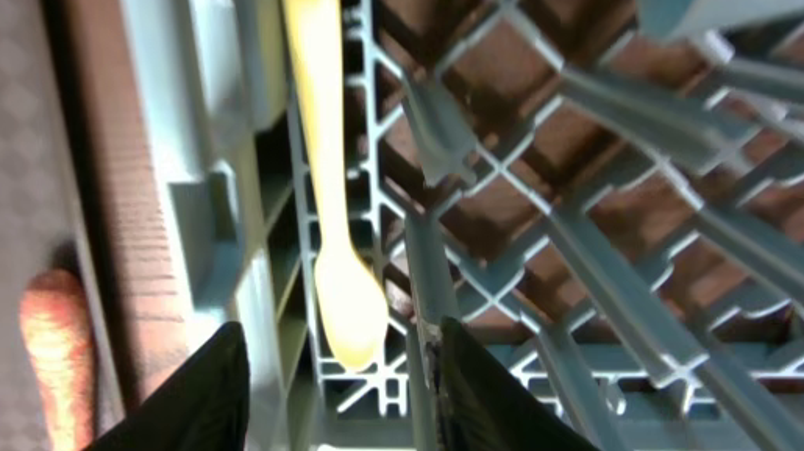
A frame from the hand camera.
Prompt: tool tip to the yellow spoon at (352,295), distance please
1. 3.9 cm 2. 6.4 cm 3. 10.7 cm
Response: 3

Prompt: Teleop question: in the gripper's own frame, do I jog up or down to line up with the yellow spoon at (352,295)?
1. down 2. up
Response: 1

